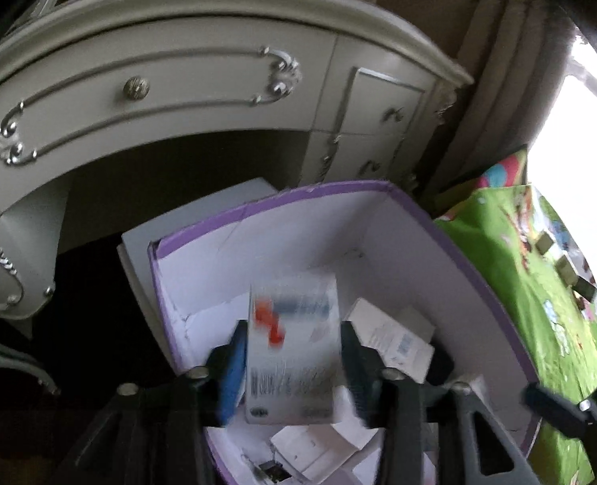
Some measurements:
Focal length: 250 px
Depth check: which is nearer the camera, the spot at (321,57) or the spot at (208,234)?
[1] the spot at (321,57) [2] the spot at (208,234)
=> 2
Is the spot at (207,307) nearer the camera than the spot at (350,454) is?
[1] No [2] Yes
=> 1
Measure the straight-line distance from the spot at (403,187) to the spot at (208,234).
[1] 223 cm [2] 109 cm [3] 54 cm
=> 3
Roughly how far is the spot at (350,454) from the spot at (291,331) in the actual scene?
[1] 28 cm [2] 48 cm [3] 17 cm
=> 3
